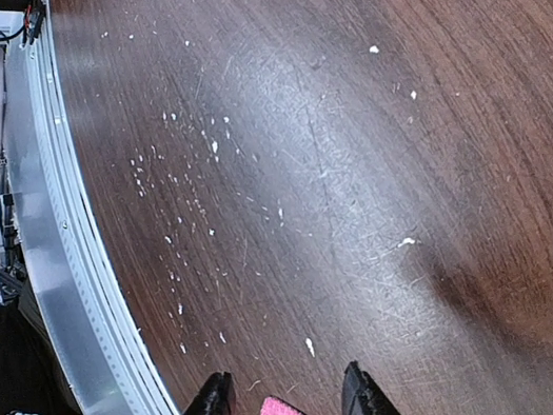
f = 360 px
depth order the spot at pixel (537, 169) vs the spot at pixel (45, 225) - farther: The spot at pixel (45, 225).
farther from camera (the spot at pixel (264, 162) vs the spot at pixel (97, 157)): The spot at pixel (97, 157).
depth offset the spot at pixel (11, 410) relative to the spot at pixel (279, 304): 18.3in.
measured depth of the spot at pixel (129, 160): 9.2in.
est. distance the spot at pixel (129, 160) to the spot at pixel (45, 225): 12.6in.
